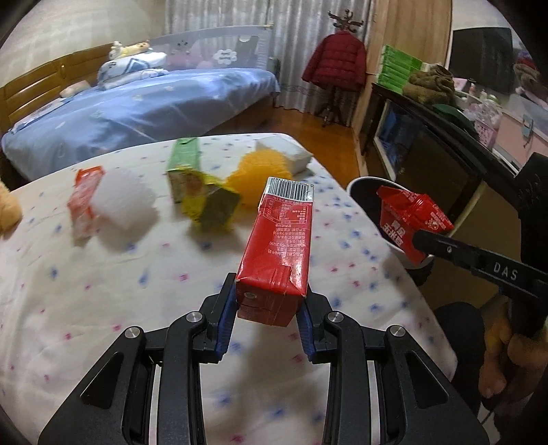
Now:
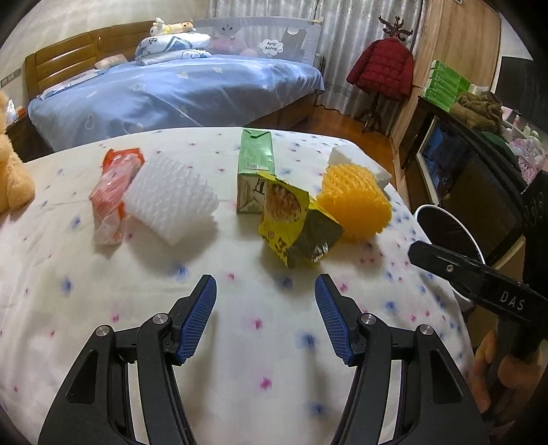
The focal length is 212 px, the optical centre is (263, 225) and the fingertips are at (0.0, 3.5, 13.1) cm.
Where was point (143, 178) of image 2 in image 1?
[105, 186]
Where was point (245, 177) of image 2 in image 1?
[172, 174]
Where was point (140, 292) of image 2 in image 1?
[105, 267]
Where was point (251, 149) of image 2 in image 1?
[179, 153]
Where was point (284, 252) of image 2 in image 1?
[197, 219]
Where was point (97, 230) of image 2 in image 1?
[74, 228]
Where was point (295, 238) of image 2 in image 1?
[202, 208]
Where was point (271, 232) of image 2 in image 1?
[188, 207]
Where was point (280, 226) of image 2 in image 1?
[192, 201]
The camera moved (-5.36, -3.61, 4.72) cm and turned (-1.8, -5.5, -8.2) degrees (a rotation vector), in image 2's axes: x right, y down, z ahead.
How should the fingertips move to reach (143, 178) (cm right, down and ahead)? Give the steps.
Same point in image 1: (105, 186)
Lens distortion: too large to triangulate
Depth ≈ 14.8 cm
Right of the camera ≈ -9.7 cm
Down from the camera ≈ -3.8 cm
Offset = (right, down, depth) - fingertips = (-9.7, -3.8, 14.8) - (0.0, 3.5, 13.1) = (-9.7, -7.3, 1.7) cm
Between the fingers? no
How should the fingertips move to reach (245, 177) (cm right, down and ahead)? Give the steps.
Same point in image 1: (172, 174)
Lens distortion: too large to triangulate
Depth ≈ 16.8 cm
Right of the camera = (x - centre x) × depth / focal length = (245 - 263) × 16.8 / 212 = -1.4 cm
Down from the camera = (y - centre y) × depth / focal length = (177 - 225) × 16.8 / 212 = -3.8 cm
Offset = (right, down, depth) - fingertips = (-1.4, -3.8, 16.8) - (0.0, 3.5, 13.1) = (-1.4, -7.3, 3.7) cm
Between the fingers? no
